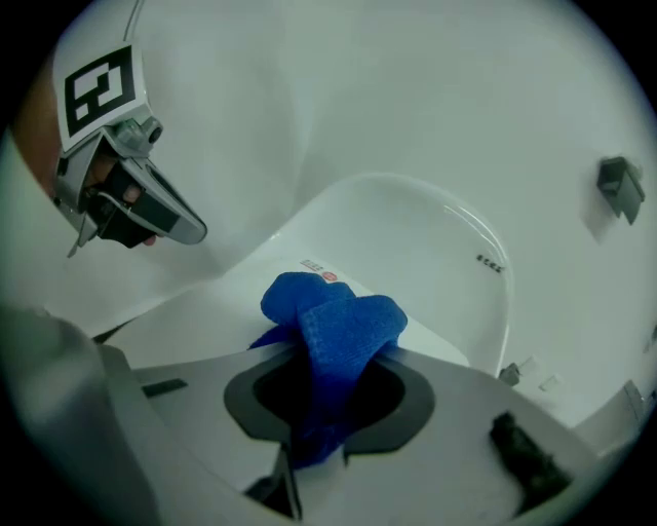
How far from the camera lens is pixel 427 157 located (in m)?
0.365

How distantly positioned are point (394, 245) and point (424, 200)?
83mm

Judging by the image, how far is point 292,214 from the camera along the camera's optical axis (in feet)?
2.401

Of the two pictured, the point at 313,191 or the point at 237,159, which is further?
the point at 313,191

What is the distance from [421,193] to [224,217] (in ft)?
2.020

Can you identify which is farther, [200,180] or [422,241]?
[200,180]

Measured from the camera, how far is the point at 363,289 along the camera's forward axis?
21.2 centimetres

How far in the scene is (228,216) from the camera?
0.514m

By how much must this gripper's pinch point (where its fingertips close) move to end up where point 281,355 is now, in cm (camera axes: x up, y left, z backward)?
(0.2, 1.9, 3.1)

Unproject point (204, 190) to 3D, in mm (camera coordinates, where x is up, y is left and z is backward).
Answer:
(238, 412, -404)

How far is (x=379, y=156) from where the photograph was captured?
44.4 centimetres

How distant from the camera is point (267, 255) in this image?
0.235 metres

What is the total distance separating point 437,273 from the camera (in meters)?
0.205

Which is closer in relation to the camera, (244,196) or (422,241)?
(422,241)

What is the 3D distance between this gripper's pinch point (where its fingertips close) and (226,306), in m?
0.113

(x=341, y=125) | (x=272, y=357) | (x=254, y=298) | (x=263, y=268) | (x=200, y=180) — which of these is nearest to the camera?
(x=272, y=357)

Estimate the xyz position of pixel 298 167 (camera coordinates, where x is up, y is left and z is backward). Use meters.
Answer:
(0.419, 0.139, -0.618)

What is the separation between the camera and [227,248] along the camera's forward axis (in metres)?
0.575

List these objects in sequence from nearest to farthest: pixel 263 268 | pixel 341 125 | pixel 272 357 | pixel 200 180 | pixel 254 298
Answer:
1. pixel 272 357
2. pixel 254 298
3. pixel 263 268
4. pixel 200 180
5. pixel 341 125

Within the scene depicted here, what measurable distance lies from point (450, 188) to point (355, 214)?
1.163ft

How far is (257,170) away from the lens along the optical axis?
498mm

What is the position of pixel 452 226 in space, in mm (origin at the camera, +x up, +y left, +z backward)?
(54, -183, -193)

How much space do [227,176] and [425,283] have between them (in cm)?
63.3

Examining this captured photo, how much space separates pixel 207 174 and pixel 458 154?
76.4 centimetres

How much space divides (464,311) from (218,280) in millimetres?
347

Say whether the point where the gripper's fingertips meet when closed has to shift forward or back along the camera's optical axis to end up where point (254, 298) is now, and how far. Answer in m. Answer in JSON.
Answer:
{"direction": "forward", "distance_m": 0.056}

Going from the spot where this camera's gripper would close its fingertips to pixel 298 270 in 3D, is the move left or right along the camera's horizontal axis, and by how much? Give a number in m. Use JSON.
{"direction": "left", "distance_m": 0.036}
